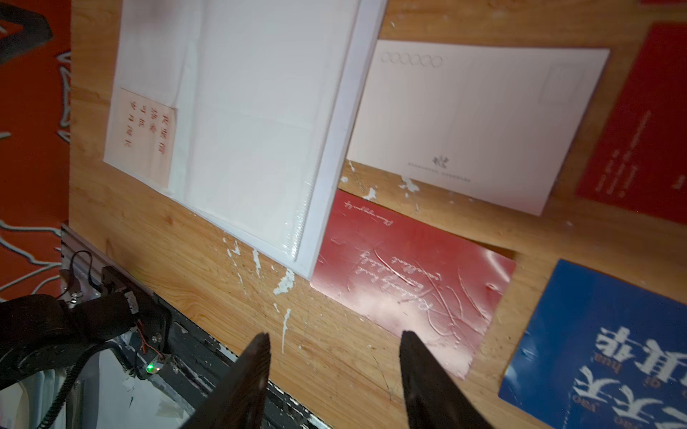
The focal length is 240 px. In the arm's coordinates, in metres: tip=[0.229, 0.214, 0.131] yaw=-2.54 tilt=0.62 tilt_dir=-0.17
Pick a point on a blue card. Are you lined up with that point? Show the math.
Blue card: at (602, 345)
Going straight down, the gripper lands at: (402, 269)
Error right in the picture: about 0.121 m
Error up in the picture: about -0.029 m
Picture right, in the arm's axes = (cos(yaw), sin(yaw)) = (cos(-2.54), sin(-2.54)) = (-0.824, -0.566)
Picture up, in the arm's axes = (-sin(yaw), cos(yaw)) = (0.566, -0.824)
Move = error right * picture right + error up * picture up = 0.121 * (-0.824, -0.566) + (-0.029) * (0.566, -0.824) = (-0.116, -0.045) m
Goal = tip + move = (0.229, 0.214) + (-0.116, -0.045) = (0.113, 0.169) m
Length of the move = sqrt((-0.116)^2 + (-0.045)^2) = 0.124 m
Lined up (within 0.02 m)? 0.124 >= 0.02, so no
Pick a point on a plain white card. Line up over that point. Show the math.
Plain white card: at (476, 122)
Going straight down, the gripper lands at: (402, 269)
Error right in the picture: about 0.050 m
Error up in the picture: about 0.105 m
Picture right, in the arm's axes = (cos(yaw), sin(yaw)) = (cos(-2.54), sin(-2.54)) = (-0.824, -0.566)
Picture up, in the arm's axes = (-sin(yaw), cos(yaw)) = (0.566, -0.824)
Move = error right * picture right + error up * picture up = 0.050 * (-0.824, -0.566) + 0.105 * (0.566, -0.824) = (0.018, -0.115) m
Goal = tip + move = (0.229, 0.214) + (0.018, -0.115) = (0.247, 0.099) m
Length of the move = sqrt(0.018^2 + (-0.115)^2) = 0.116 m
Lined up already (within 0.02 m)? 0.116 >= 0.02, so no
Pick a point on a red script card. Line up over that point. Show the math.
Red script card: at (412, 278)
Going straight down, the gripper lands at: (402, 269)
Error right in the picture: about 0.008 m
Error up in the picture: about -0.006 m
Picture right, in the arm's axes = (cos(yaw), sin(yaw)) = (cos(-2.54), sin(-2.54)) = (-0.824, -0.566)
Picture up, in the arm's axes = (-sin(yaw), cos(yaw)) = (0.566, -0.824)
Move = error right * picture right + error up * picture up = 0.008 * (-0.824, -0.566) + (-0.006) * (0.566, -0.824) = (-0.010, 0.000) m
Goal = tip + move = (0.229, 0.214) + (-0.010, 0.000) = (0.219, 0.214) m
Length of the move = sqrt((-0.010)^2 + 0.000^2) = 0.010 m
Lined up already (within 0.02 m)? 0.010 < 0.02, so yes
